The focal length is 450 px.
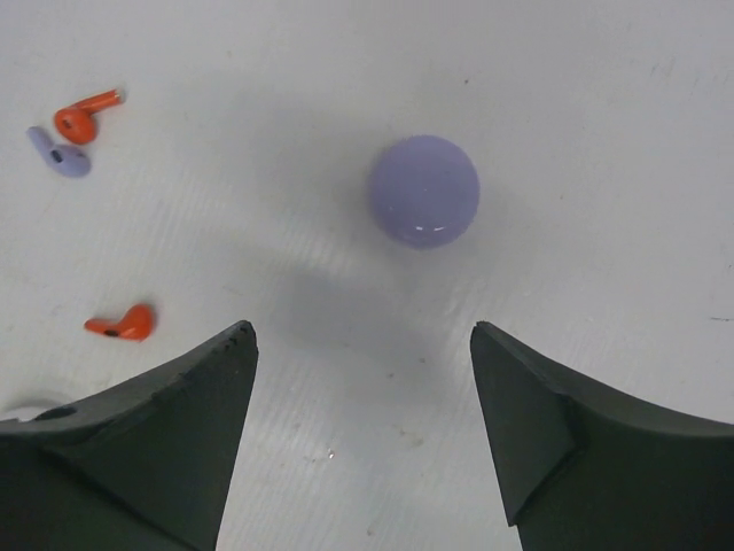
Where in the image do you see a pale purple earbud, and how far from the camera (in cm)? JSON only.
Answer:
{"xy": [60, 153], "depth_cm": 19.6}

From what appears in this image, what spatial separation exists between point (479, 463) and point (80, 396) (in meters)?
0.196

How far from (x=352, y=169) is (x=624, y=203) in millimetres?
131

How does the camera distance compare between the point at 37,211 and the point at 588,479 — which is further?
the point at 37,211

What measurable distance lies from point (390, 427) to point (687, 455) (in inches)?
6.83

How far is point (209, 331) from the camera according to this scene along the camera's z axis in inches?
8.37

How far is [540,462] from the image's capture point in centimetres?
9.2

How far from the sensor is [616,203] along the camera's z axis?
0.211m

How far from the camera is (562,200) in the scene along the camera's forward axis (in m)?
0.211

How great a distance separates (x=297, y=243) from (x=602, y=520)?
6.57 inches

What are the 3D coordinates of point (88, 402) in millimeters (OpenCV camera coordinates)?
(-52, 23, 82)

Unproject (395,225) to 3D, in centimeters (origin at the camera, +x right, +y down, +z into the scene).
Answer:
(1.1, -2.3, 19.6)

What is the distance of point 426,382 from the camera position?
0.214 meters

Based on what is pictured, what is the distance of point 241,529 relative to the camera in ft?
0.709

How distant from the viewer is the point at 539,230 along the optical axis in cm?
21.2

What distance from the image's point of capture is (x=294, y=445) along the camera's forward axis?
0.215 m

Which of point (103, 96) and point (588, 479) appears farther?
point (103, 96)

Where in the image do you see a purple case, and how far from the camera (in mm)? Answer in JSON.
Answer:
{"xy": [422, 189], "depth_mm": 192}
